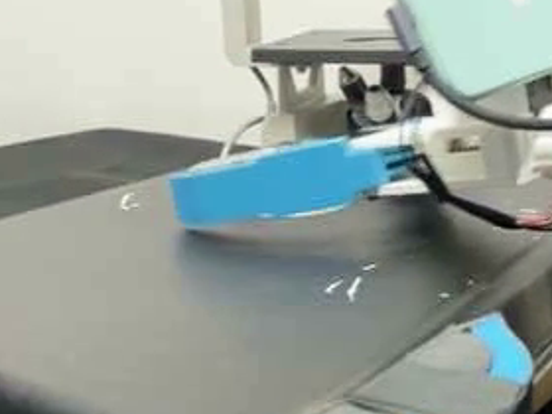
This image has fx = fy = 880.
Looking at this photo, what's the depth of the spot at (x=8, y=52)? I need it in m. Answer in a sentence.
The z-distance from the camera to the spot at (x=8, y=52) is 1.101 m.

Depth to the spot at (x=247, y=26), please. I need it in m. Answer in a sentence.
Seen from the camera, the spot at (x=247, y=26) lies at a depth of 0.645 m.

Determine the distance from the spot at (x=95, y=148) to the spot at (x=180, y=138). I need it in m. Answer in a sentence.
The vector from the spot at (x=95, y=148) to the spot at (x=180, y=138) has a length of 0.099 m.

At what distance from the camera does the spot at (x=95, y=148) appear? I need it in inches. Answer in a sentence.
The range from the camera to the spot at (x=95, y=148) is 42.1 in.

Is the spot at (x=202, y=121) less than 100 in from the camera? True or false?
True

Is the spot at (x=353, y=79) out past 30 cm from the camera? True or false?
True

